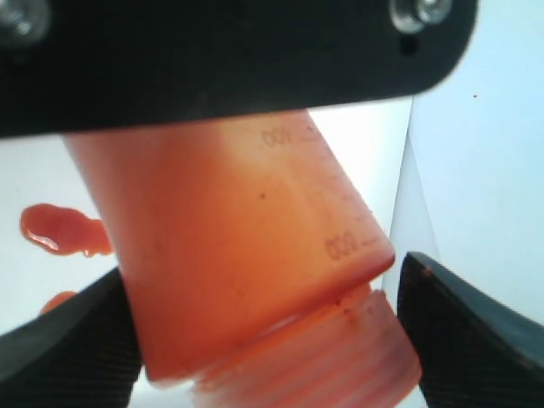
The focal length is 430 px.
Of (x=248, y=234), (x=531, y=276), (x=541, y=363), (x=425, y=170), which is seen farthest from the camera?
(x=425, y=170)

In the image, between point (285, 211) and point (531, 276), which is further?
point (531, 276)

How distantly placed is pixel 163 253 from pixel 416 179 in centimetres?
43.1

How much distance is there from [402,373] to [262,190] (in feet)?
0.163

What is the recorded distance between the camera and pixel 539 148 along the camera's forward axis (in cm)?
40.2

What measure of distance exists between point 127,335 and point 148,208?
32mm

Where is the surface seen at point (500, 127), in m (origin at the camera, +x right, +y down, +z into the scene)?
(0.225, -0.076, 0.428)

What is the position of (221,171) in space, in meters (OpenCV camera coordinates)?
(-0.010, -0.007, 0.090)

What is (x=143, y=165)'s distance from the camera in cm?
9.2

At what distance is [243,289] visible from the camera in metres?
0.084

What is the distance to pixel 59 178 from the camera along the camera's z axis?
195 mm

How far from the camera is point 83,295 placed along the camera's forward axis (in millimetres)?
93

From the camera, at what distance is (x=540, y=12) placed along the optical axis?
1.374ft

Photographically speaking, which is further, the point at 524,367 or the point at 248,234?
the point at 248,234

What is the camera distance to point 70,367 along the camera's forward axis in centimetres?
7.5

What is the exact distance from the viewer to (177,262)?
0.087 m

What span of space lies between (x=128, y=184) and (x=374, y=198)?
395 mm

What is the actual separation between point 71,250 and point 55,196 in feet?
0.086

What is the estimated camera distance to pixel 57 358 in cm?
7.0

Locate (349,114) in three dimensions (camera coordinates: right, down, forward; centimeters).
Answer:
(7.3, -8.4, 40.3)

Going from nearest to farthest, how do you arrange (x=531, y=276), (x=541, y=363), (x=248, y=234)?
(x=541, y=363) < (x=248, y=234) < (x=531, y=276)

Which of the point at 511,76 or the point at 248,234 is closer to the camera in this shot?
the point at 248,234

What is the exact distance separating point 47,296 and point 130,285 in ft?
0.407
